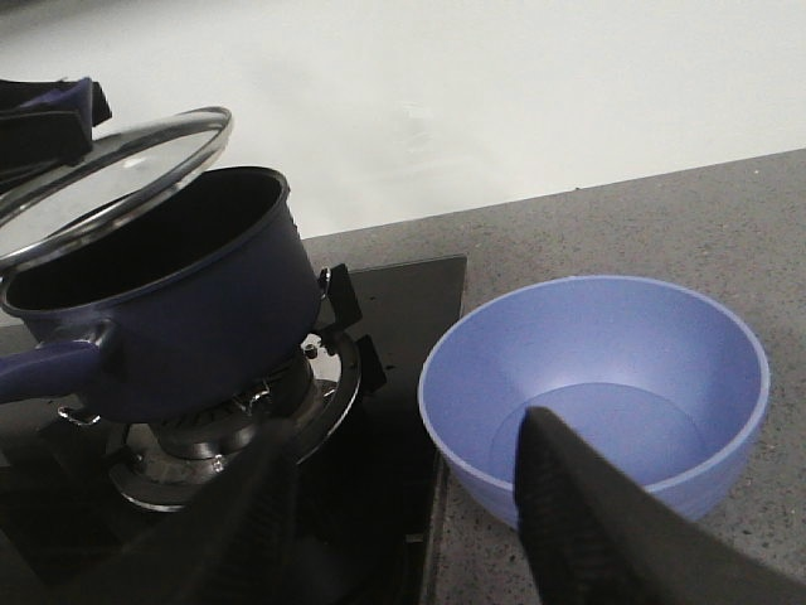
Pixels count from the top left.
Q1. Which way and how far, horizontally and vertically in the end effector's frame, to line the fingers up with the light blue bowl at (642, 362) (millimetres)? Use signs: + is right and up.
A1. [123, -77]

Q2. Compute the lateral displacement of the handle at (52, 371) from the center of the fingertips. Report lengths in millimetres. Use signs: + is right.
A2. -151

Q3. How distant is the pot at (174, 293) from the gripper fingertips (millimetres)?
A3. 220

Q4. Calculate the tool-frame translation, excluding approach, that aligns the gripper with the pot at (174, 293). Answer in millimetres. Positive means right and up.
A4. [-112, -37]

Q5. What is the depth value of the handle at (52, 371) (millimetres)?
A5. 266

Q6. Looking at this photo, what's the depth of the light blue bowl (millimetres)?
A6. 320

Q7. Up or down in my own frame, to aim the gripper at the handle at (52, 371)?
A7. down

